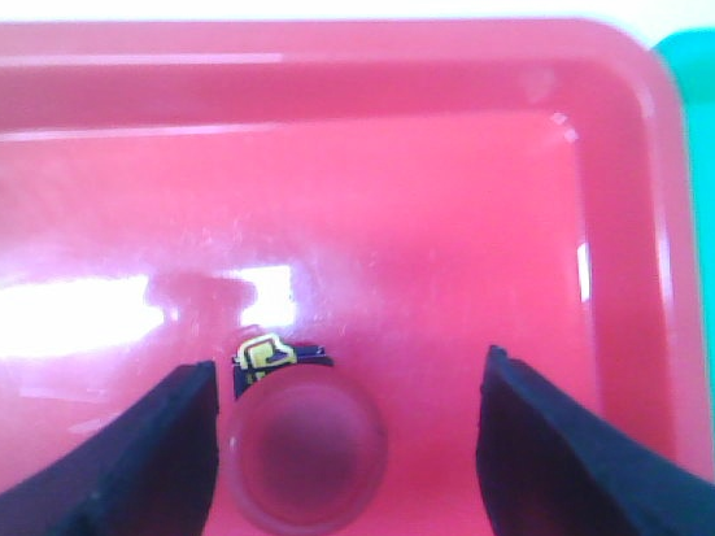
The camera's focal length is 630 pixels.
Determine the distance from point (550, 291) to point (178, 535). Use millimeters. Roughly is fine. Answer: about 180 millimeters
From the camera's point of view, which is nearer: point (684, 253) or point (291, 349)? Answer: point (291, 349)
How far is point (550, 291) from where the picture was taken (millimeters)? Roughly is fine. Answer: about 239 millimeters
